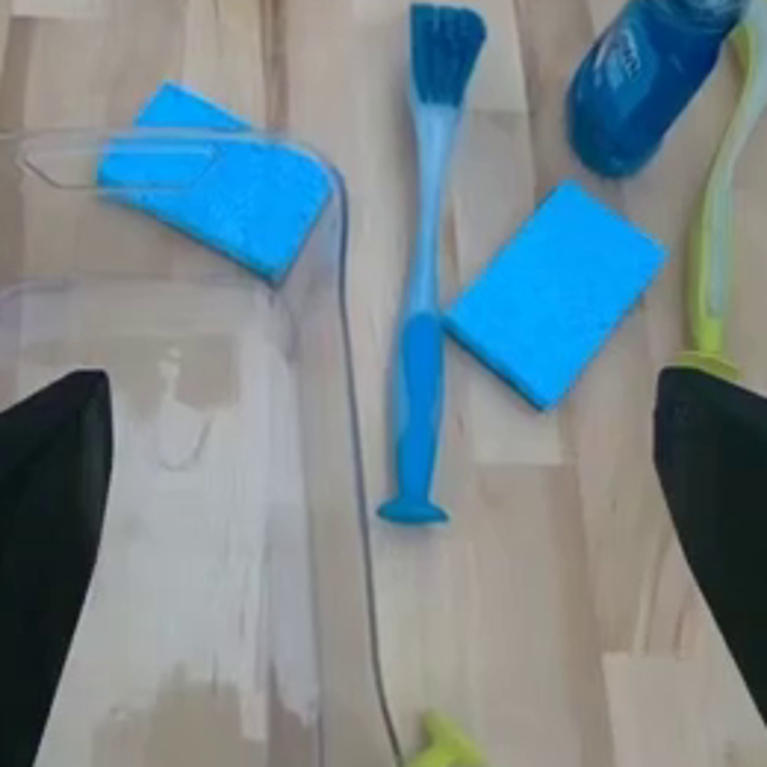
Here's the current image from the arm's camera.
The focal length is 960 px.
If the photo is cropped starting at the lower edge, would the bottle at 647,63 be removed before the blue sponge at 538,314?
no
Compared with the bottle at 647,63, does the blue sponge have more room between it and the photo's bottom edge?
no
